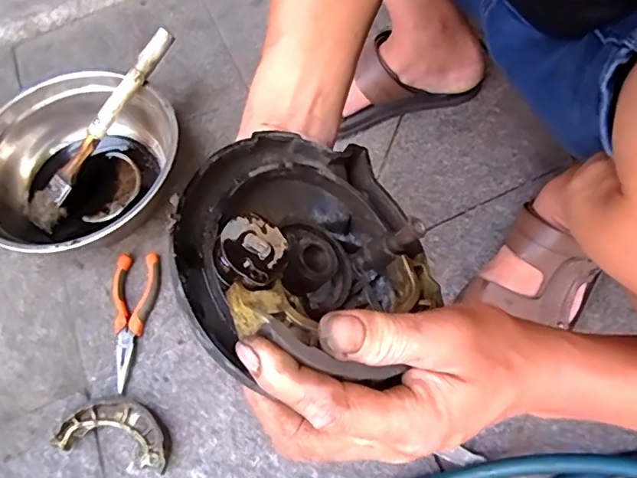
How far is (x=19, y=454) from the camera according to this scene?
19.96 inches

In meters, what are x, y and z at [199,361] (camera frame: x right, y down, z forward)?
(-0.128, 0.133, 0.542)

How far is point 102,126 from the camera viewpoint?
613 millimetres

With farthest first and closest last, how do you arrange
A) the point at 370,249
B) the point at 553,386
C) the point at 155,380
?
the point at 155,380 → the point at 370,249 → the point at 553,386

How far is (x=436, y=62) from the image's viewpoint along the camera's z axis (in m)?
0.56

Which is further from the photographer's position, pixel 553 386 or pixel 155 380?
pixel 155 380

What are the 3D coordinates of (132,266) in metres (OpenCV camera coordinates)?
(-0.219, 0.033, 0.592)

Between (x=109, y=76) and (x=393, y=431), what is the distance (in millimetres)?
562

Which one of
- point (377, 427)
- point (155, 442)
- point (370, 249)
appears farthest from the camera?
point (155, 442)

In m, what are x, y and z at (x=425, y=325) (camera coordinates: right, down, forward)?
(0.047, 0.038, 0.220)

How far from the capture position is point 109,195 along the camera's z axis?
64.9 centimetres

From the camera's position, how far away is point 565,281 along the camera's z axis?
47.4 centimetres

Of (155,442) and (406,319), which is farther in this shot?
(155,442)

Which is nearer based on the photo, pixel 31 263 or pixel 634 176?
pixel 634 176

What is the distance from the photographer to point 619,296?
51.4 cm

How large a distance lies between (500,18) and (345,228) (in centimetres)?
24.4

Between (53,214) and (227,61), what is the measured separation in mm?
323

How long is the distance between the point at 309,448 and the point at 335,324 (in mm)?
61

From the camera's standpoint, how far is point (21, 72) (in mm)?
744

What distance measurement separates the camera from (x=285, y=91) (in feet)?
1.05

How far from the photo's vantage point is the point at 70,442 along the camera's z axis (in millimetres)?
496

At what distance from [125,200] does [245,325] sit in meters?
0.48

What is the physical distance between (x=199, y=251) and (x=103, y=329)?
0.38m
